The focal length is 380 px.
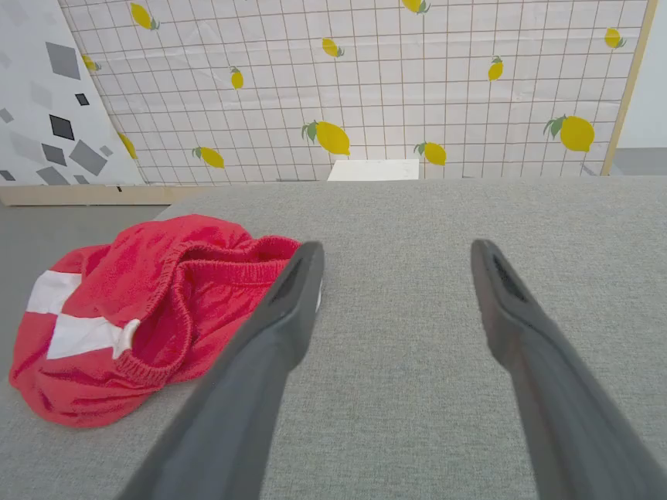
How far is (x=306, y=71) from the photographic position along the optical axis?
0.86 m

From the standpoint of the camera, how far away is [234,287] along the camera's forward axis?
29.6 cm

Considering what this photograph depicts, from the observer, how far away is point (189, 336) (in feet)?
0.90

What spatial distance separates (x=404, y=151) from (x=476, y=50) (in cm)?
28.2

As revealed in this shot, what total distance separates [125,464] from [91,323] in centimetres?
10.2

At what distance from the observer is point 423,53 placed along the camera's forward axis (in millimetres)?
787

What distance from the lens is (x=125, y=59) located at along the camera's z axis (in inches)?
36.52

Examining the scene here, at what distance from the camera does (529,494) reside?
0.612 ft

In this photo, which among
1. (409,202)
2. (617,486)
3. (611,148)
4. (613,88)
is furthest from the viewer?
(611,148)

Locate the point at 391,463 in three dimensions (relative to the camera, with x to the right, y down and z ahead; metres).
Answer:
(0.031, 0.116, 0.211)

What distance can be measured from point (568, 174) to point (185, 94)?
974 mm

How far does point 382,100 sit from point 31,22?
830mm

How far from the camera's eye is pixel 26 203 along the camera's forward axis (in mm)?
1316

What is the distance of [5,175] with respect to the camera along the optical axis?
1247 millimetres

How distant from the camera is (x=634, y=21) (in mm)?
655

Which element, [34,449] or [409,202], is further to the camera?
[409,202]

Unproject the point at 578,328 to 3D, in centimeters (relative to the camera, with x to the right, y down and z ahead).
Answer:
(16.7, 5.4, 24.7)

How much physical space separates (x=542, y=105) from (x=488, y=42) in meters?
0.19

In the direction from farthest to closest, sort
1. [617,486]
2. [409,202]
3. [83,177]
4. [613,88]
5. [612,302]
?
[83,177] > [613,88] > [409,202] > [612,302] > [617,486]

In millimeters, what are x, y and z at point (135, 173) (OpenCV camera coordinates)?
(-568, -223, 1153)

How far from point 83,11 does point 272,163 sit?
52.7 centimetres

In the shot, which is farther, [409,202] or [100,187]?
[100,187]

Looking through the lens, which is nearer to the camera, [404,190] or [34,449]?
[34,449]
